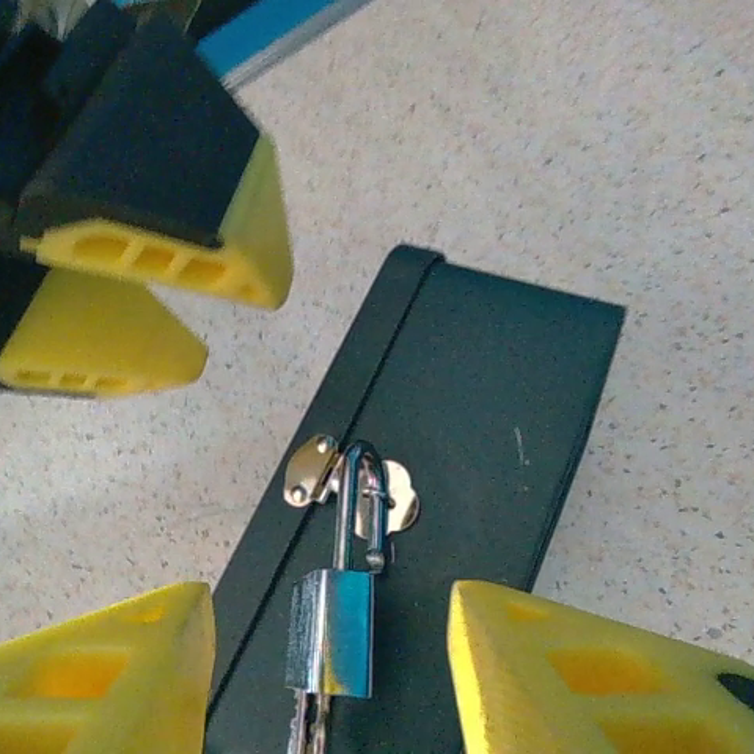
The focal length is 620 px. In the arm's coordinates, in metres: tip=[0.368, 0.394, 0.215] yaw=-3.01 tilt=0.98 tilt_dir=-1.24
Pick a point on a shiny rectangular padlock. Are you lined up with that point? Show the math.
Shiny rectangular padlock: at (335, 629)
Spot straight below the gripper: (411, 649)
Offset right in the picture ≈ -0.012 m
Offset up in the picture ≈ 0.003 m
Picture right, in the arm's axes = (cos(yaw), sin(yaw)) = (cos(-3.01), sin(-3.01)) = (-0.991, -0.131)
Picture up, in the arm's axes = (-sin(yaw), cos(yaw)) = (0.131, -0.991)
Move = offset right × picture right + offset up × picture up = -0.012 × (-0.991, -0.131) + 0.003 × (0.131, -0.991) = (0.012, -0.001) m
New position = tip + move = (0.368, 0.394) + (0.012, -0.001) = (0.380, 0.393) m
Distance to move = √(0.012² + (-0.001)²) = 0.012 m
Lined up (within 0.02 m)? 0.012 < 0.02, so yes
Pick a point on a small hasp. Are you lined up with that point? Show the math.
Small hasp: at (316, 467)
Spot straight below the gripper: (411, 649)
Offset right in the picture ≈ -0.022 m
Offset up in the picture ≈ 0.048 m
Picture right, in the arm's axes = (cos(yaw), sin(yaw)) = (cos(-3.01), sin(-3.01)) = (-0.991, -0.131)
Picture up, in the arm's axes = (-sin(yaw), cos(yaw)) = (0.131, -0.991)
Move = offset right × picture right + offset up × picture up = -0.022 × (-0.991, -0.131) + 0.048 × (0.131, -0.991) = (0.028, -0.045) m
New position = tip + move = (0.368, 0.394) + (0.028, -0.045) = (0.396, 0.349) m
Distance to move = √(0.028² + (-0.045)²) = 0.053 m
Lined up (within 0.02 m)? 0.053 ≥ 0.02, so no
